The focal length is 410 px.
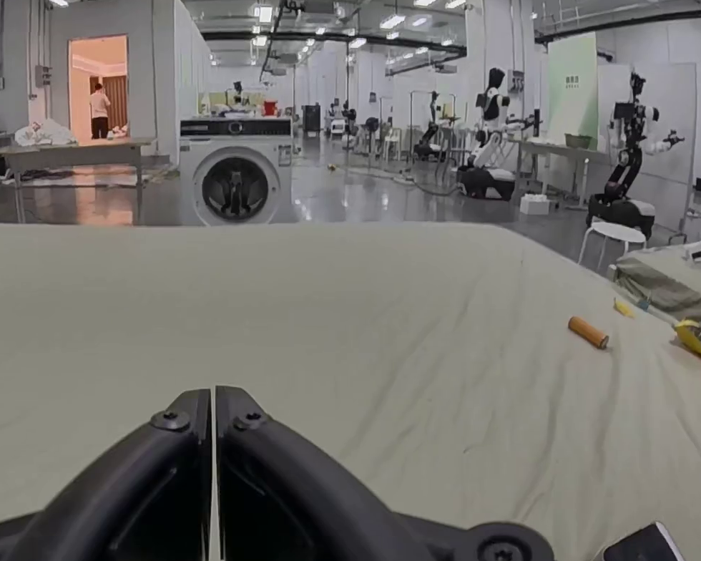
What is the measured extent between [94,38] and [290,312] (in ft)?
23.288

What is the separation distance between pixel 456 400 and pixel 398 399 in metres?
0.064

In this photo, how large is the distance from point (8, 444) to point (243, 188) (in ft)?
6.362

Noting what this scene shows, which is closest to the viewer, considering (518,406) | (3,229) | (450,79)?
(518,406)

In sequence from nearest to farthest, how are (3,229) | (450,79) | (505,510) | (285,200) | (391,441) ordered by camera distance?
(505,510) → (391,441) → (3,229) → (285,200) → (450,79)

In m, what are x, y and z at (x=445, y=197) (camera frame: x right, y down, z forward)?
(1.135, -0.916, 4.687)

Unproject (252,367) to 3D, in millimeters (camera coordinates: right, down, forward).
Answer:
(-107, 101, 450)

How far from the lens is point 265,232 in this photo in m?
0.942

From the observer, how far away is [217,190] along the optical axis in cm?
201.7

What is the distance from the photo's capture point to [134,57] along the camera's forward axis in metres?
5.220

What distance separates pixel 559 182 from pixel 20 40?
27.725ft

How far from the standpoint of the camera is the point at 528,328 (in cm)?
58.9

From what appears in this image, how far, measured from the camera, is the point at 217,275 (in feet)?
2.222

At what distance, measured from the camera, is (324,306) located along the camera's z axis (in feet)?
2.017

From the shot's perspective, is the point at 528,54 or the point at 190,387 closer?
the point at 190,387

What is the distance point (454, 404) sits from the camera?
42.7 centimetres

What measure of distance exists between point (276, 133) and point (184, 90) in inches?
212.69

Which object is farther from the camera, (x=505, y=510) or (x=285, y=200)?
(x=285, y=200)

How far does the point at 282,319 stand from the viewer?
22.09 inches

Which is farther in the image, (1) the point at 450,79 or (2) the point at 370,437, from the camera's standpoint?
(1) the point at 450,79

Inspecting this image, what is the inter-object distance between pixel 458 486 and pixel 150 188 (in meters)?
4.974

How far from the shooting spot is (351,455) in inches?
13.80

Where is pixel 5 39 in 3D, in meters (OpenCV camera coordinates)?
(-5.111, -3.688, 3.815)
